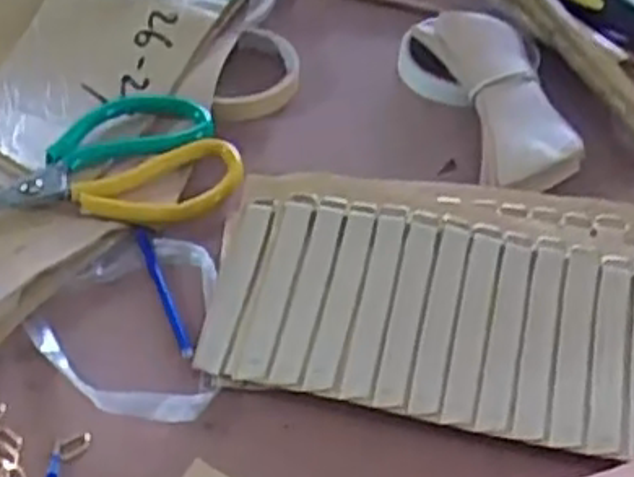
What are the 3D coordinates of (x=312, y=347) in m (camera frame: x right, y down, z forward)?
(-0.003, 0.052, 0.446)

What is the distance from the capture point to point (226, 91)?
1.928 feet

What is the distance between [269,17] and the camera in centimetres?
66.1

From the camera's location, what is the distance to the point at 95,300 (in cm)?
47.7

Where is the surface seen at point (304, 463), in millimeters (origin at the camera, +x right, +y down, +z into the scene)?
(-6, 101, 416)

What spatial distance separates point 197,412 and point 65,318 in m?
0.093

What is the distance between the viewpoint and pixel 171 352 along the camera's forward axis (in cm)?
45.5

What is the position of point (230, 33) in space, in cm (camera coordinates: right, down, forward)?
(-6.0, -13.6, 62.7)

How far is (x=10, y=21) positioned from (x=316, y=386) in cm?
36.6

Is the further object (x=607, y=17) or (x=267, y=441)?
(x=607, y=17)

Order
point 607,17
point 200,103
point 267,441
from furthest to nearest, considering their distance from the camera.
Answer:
point 607,17 → point 200,103 → point 267,441

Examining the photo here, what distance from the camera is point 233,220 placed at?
1.666ft

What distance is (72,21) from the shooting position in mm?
615

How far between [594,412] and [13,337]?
0.278m

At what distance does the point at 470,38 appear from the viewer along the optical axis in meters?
0.619

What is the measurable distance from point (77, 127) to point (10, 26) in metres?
0.148

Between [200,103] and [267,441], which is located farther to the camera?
[200,103]

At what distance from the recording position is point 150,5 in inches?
24.22

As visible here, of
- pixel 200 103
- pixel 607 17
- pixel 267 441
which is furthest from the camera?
pixel 607 17

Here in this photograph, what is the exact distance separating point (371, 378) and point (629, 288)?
0.440 ft

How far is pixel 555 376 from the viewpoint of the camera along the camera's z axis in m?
0.442

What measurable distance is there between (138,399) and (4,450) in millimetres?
68
